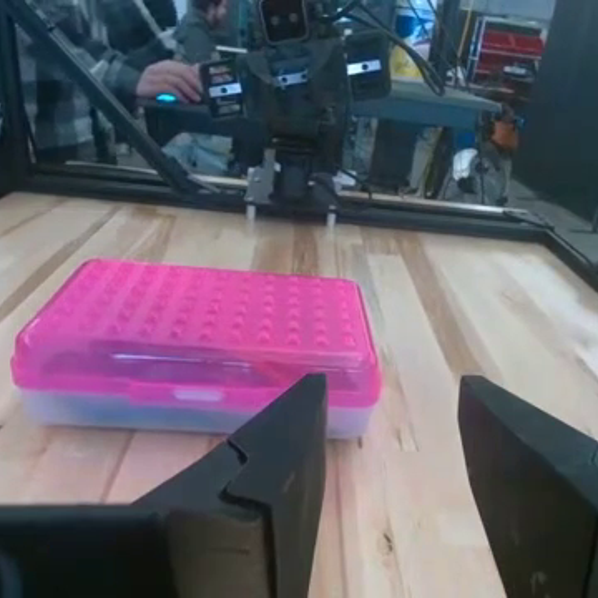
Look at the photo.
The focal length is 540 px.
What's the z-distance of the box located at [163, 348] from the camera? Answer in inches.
11.9 inches.
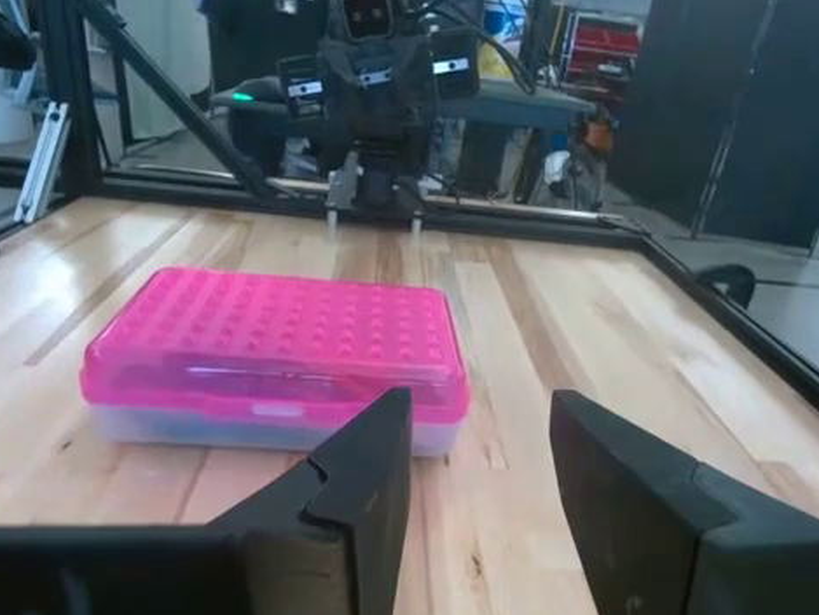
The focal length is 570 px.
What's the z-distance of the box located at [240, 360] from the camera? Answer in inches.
11.9 inches.
